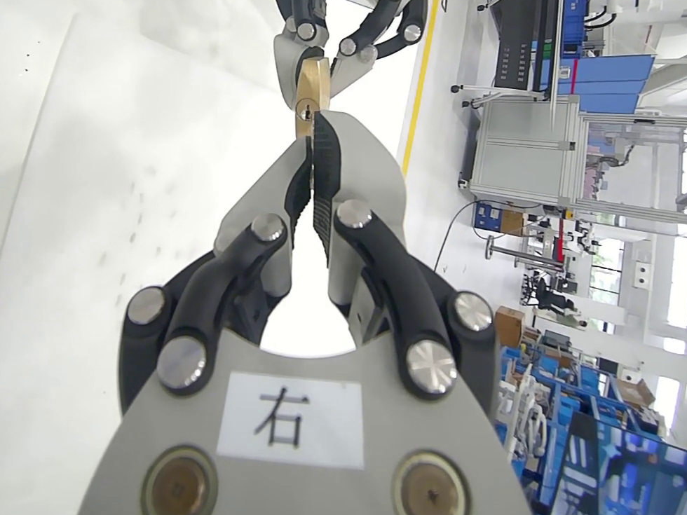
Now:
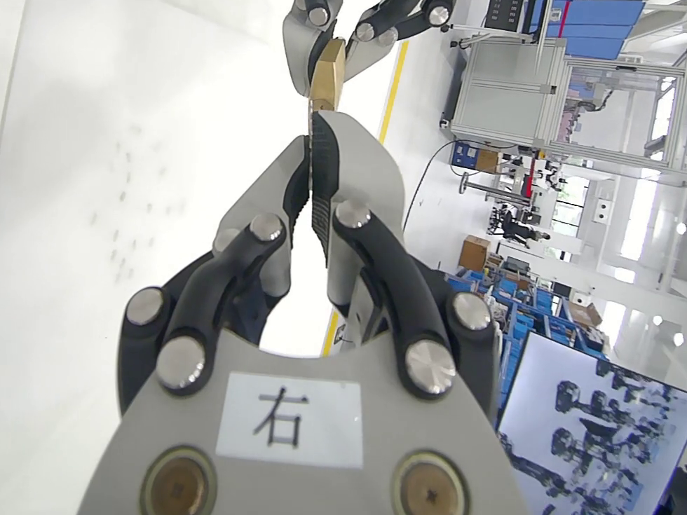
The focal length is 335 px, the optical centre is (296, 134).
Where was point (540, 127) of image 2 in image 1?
[563, 184]
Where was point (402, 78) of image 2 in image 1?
[416, 136]
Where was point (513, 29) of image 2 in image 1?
[523, 87]
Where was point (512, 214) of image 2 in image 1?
[546, 282]
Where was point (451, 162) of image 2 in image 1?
[474, 224]
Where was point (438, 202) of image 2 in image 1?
[463, 269]
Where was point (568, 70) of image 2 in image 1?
[585, 126]
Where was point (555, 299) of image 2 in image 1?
[602, 377]
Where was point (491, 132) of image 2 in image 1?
[513, 191]
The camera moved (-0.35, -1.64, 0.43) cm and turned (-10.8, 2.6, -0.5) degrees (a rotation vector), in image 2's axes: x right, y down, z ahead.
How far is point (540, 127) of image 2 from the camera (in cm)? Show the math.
In image 1: (563, 184)
Lens distortion: too large to triangulate
Depth ~ 275.4 cm
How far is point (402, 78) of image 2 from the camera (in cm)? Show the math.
In image 1: (416, 136)
Lens distortion: small
Without the rotation = (416, 136) rotated by (10.8, -2.6, 0.5) degrees = (401, 74)
Disparity in y = 74 - 78 = -4 px, too small to triangulate
Depth ~ 237.2 cm
